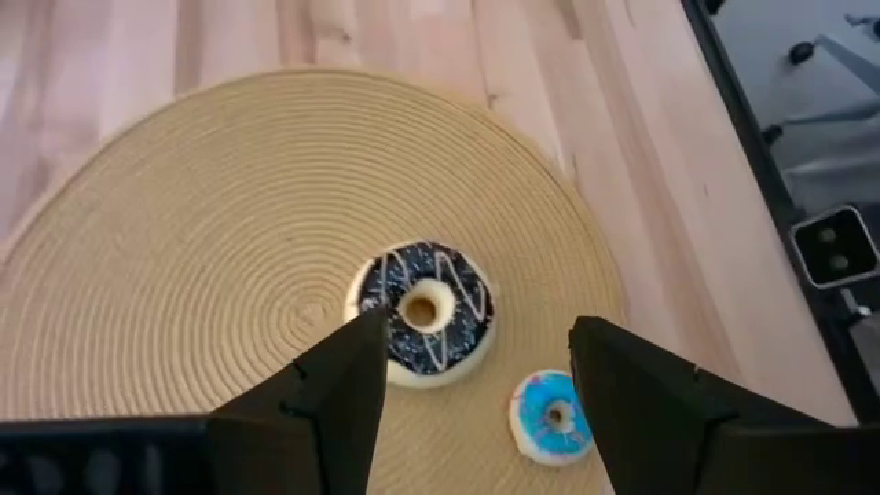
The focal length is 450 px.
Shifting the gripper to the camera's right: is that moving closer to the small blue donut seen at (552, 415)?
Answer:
yes
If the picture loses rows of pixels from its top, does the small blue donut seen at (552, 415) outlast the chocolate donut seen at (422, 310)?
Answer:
yes
